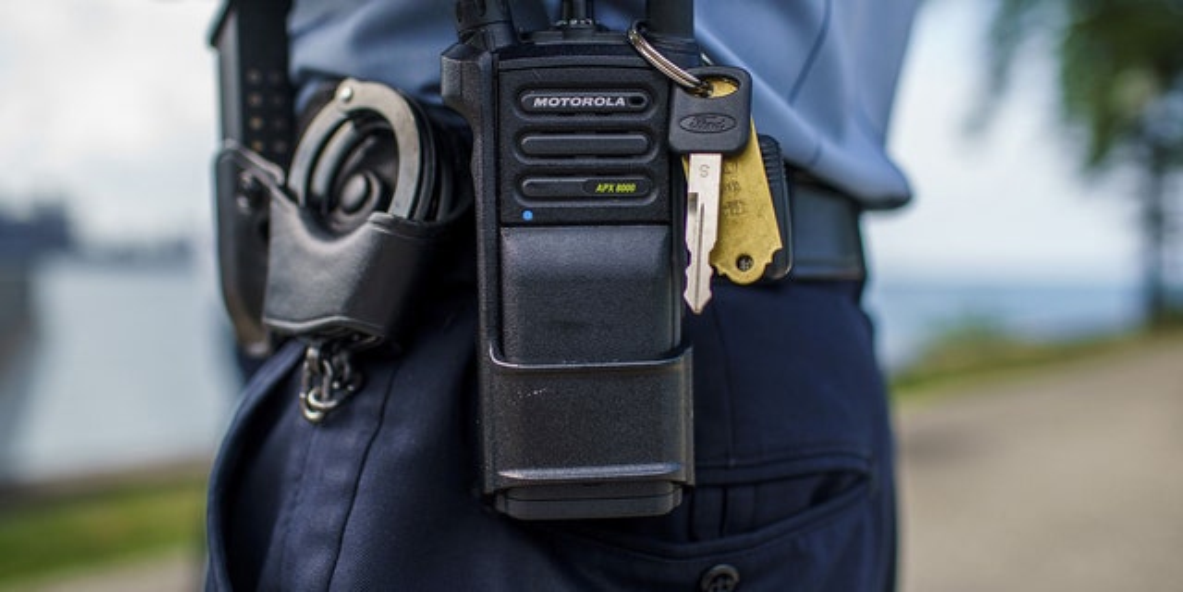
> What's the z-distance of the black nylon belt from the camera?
The camera is 65.7 centimeters from the black nylon belt.
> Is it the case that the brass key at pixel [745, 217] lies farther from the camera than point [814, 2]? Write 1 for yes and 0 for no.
0
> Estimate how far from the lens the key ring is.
Roughly 51.8 centimeters.
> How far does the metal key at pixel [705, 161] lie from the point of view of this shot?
52.3 centimeters, roughly.
